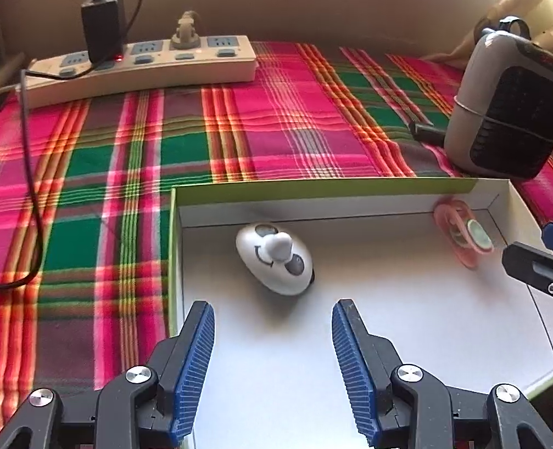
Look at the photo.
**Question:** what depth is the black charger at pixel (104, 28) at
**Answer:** ~9.9in

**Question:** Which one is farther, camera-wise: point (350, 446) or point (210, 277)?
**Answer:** point (210, 277)

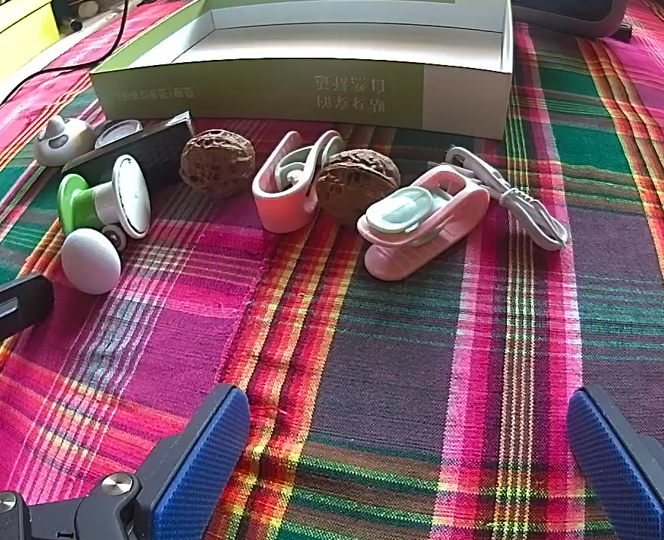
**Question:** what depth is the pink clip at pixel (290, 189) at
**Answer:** ~6.1in

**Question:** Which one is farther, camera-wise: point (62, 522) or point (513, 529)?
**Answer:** point (513, 529)

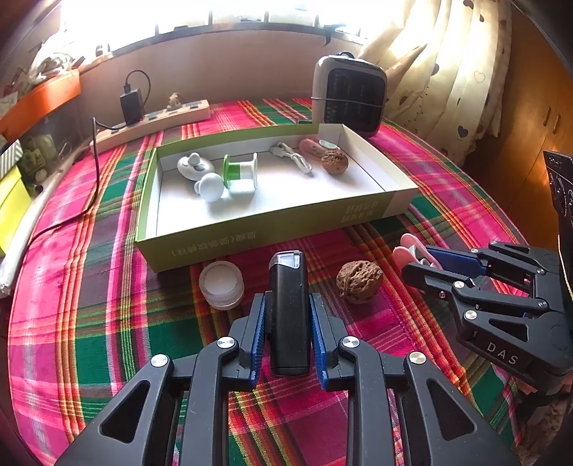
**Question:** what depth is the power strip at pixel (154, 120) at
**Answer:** ~11.9in

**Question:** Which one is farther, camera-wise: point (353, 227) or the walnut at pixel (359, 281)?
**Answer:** point (353, 227)

